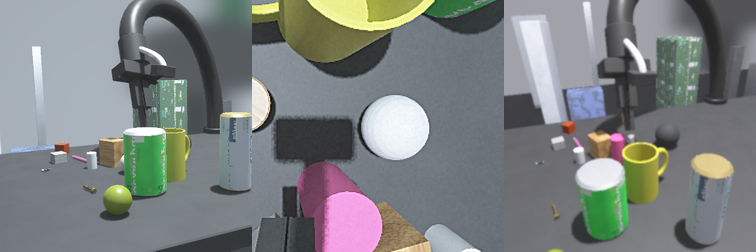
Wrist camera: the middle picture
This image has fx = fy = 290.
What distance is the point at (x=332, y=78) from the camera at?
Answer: 20.1 cm
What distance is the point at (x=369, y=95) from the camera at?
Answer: 21.2 cm
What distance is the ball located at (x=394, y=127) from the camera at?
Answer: 17.6 cm
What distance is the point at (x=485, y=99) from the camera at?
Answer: 24.6 cm
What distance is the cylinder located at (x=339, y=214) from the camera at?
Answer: 14.1 cm
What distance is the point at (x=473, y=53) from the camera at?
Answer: 23.9 cm
